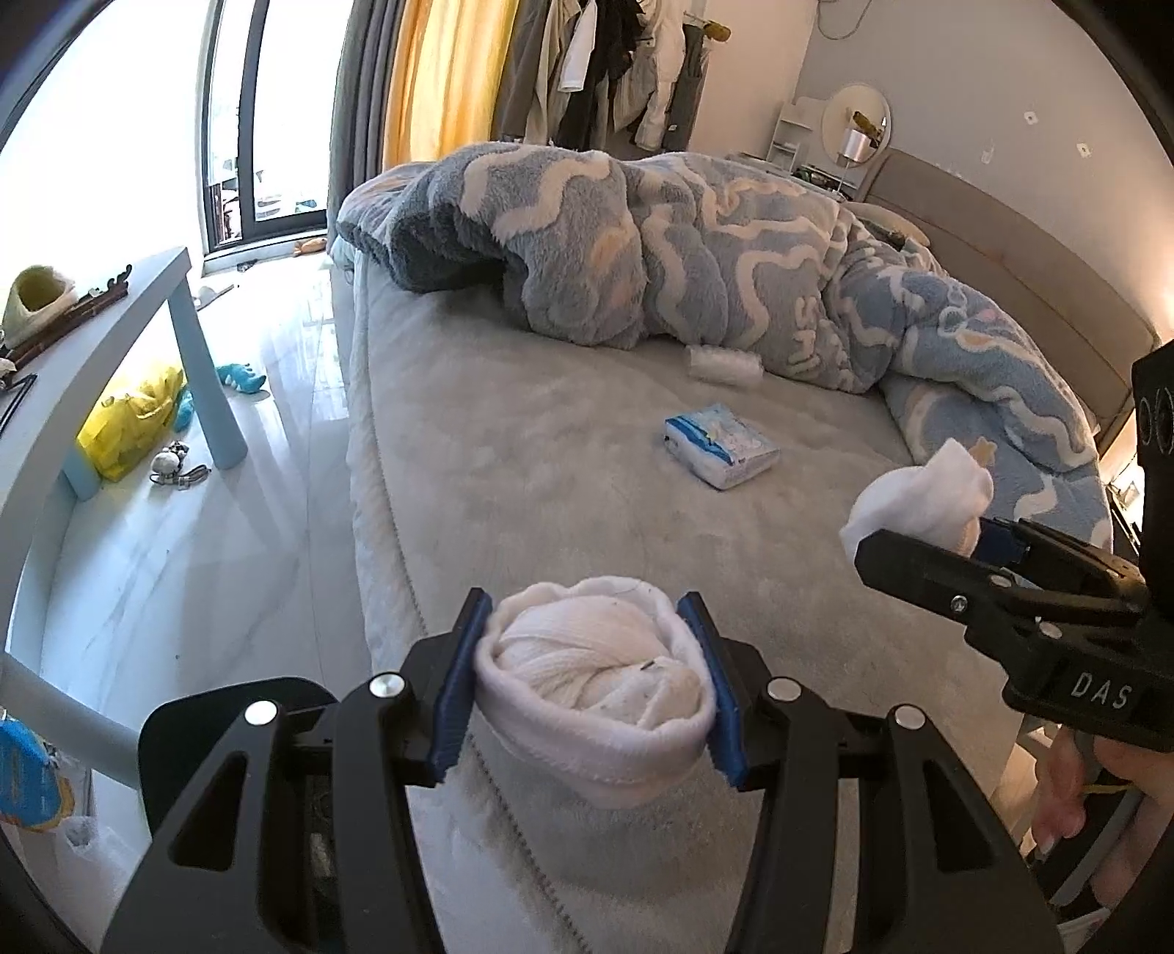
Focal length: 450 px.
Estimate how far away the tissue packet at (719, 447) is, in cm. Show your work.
Physical size ≈ 6.0 cm
Opposite edges: (678, 415), (755, 475)
Size in the image = √((755 − 678)² + (475 − 415)²) = 98 px
Depth = focal length × physical size ÷ size in the image = 450 × 6.0 ÷ 98 = 27.6 cm
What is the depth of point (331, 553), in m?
0.647
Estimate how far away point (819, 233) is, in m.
0.393
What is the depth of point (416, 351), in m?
0.305
